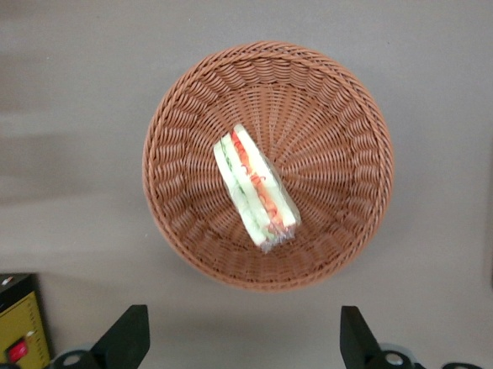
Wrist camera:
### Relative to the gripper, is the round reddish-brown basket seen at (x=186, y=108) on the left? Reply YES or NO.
YES

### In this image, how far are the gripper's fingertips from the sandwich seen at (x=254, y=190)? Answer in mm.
The sandwich seen at (x=254, y=190) is 192 millimeters away.

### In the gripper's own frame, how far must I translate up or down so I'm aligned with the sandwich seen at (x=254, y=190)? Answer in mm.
You'd move 38 millimeters up.

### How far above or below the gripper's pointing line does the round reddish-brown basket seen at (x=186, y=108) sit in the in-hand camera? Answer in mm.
It's 128 millimeters up.

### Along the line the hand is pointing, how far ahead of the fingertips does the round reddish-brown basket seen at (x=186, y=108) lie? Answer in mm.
Something like 244 millimeters.

